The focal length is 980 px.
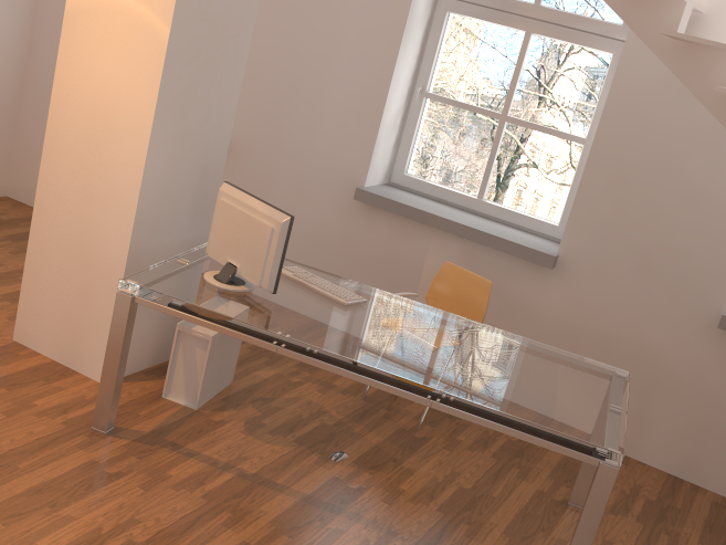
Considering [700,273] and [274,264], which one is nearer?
[274,264]

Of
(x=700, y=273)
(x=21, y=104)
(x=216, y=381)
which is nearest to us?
(x=216, y=381)

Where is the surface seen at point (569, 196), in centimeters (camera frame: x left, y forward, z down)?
(-126, 605, -47)

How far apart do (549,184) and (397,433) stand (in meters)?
3.32

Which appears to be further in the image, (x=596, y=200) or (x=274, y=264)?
(x=596, y=200)

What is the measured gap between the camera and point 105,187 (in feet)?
15.6

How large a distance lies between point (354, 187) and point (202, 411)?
2000 mm

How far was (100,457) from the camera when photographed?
14.0ft

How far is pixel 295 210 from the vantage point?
6515 millimetres

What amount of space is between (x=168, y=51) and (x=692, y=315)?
3.18 metres

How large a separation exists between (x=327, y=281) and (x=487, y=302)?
40.8 inches

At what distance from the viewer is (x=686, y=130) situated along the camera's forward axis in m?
5.39

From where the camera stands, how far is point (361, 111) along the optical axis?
20.3ft

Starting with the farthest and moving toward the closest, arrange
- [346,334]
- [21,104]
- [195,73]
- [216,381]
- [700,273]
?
[21,104], [700,273], [216,381], [195,73], [346,334]

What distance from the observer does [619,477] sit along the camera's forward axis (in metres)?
5.48

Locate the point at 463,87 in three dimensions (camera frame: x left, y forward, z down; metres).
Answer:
(-0.82, 8.08, -1.51)

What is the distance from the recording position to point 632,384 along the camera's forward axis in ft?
18.8

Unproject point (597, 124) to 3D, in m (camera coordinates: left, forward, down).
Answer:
(-1.40, 5.91, -0.89)

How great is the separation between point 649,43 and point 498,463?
7.45 feet

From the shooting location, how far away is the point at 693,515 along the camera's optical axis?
17.2 feet

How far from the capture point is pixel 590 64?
7.62 m

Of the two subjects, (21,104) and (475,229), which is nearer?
(475,229)

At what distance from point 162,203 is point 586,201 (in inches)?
95.3
